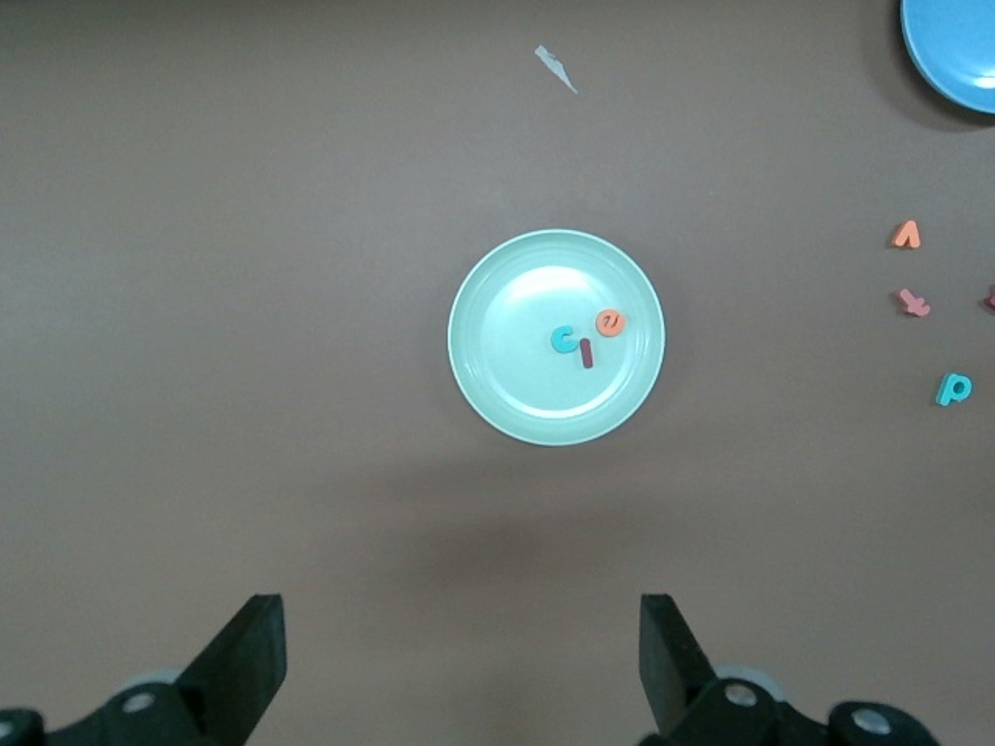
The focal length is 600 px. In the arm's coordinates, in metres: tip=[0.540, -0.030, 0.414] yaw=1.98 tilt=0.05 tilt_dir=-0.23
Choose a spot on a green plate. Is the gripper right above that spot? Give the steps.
Green plate: at (512, 375)
Going straight down, the gripper lands at: (505, 388)
Error right in the picture ≈ 0.006 m
Error up in the picture ≈ 0.013 m
Picture right, in the arm's axes = (cos(yaw), sin(yaw)) = (cos(1.98), sin(1.98)) = (-0.398, 0.917)
Picture up, in the arm's axes = (-sin(yaw), cos(yaw)) = (-0.917, -0.398)
Move = error right × picture right + error up × picture up = 0.006 × (-0.398, 0.917) + 0.013 × (-0.917, -0.398) = (-0.014, 0.000) m
Target = tip + move = (0.540, -0.030) + (-0.014, 0.000) = (0.526, -0.030) m
Distance to move = √((-0.014)² + 0.000²) = 0.014 m
Lined up (within 0.02 m)? 0.014 < 0.02, so yes
